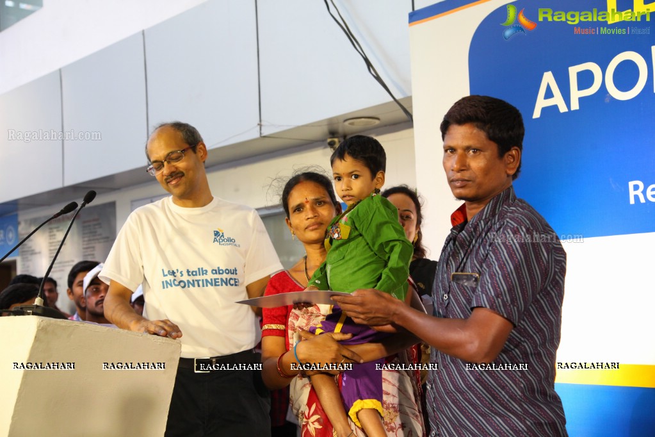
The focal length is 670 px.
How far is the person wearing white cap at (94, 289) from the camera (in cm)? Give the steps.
Edges: (101, 263), (103, 324)
True span ≈ 39.6 cm
Span in pixels = √((103 − 101)² + (324 − 263)²) = 61 px
Depth = focal length × true span ÷ span in pixels = 670 × 39.6 ÷ 61 = 435.0 cm
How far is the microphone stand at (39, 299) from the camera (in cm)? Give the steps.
Edges: (95, 191), (12, 315)
True span ≈ 42.0 cm
Span in pixels = √((95 − 12)² + (315 − 191)²) = 149 px
Depth = focal length × true span ÷ span in pixels = 670 × 42.0 ÷ 149 = 188.9 cm
